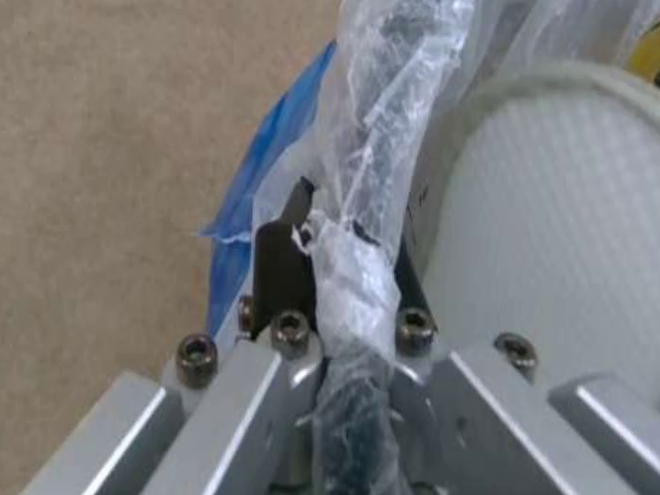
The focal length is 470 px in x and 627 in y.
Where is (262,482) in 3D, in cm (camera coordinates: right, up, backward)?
(-1.2, -3.2, -8.6)

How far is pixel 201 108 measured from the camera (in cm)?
44.2

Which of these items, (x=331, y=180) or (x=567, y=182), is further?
(x=567, y=182)

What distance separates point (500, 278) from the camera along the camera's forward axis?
16.4 cm

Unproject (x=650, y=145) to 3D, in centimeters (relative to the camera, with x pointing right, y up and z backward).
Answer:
(8.9, 2.2, -13.8)

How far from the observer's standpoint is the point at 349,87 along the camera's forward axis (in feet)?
0.353

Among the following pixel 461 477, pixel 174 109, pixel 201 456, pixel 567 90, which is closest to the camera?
pixel 201 456

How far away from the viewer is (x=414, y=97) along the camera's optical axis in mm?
107

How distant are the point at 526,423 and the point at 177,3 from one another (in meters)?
0.484

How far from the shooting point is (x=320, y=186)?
12.0cm

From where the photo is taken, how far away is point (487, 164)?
16.6cm

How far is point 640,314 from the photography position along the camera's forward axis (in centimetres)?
14.4

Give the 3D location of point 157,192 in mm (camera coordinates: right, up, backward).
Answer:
(-155, 37, -405)

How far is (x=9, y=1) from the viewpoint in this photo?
40.8 cm

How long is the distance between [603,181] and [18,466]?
1.228ft

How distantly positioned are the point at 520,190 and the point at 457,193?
0.020 metres

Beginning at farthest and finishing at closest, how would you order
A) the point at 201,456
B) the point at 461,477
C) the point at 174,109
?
the point at 174,109 > the point at 461,477 > the point at 201,456

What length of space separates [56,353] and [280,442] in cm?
32.4

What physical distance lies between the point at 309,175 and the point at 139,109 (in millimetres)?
346

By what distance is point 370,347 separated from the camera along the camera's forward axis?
9.7 cm

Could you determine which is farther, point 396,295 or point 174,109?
point 174,109

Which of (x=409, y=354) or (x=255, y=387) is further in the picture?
(x=409, y=354)
